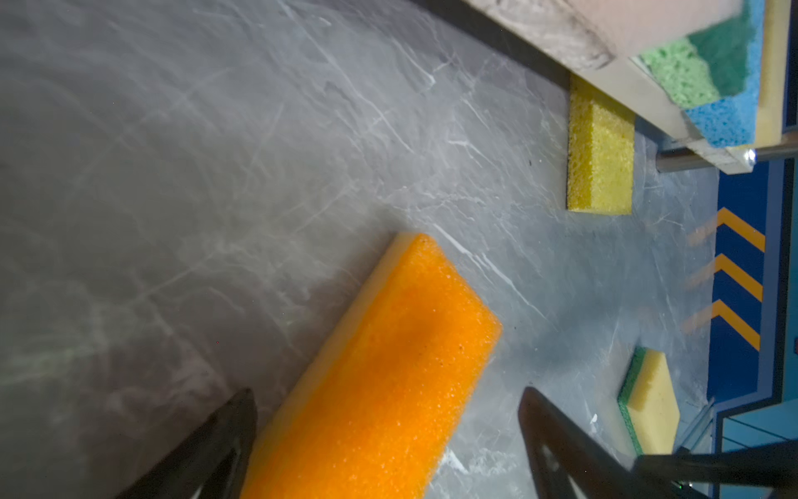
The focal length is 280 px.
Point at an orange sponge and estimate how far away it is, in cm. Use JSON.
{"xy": [379, 371], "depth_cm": 10.3}
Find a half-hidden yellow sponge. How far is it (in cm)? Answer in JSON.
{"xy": [599, 159], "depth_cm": 20.2}
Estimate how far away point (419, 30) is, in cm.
13.2
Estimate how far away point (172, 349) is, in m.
0.087
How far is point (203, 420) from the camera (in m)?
0.092
